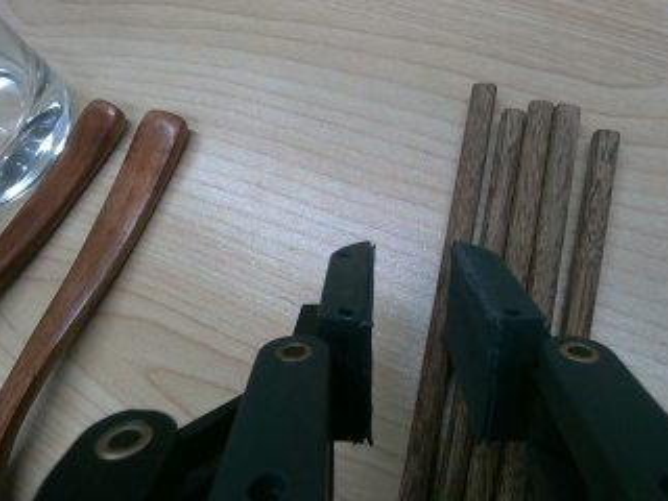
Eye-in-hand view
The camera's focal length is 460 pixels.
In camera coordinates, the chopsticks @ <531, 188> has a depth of 116 mm.
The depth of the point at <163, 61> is 168 mm.
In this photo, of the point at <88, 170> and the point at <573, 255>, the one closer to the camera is the point at <573, 255>.
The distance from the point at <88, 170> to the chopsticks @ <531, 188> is 138 mm.
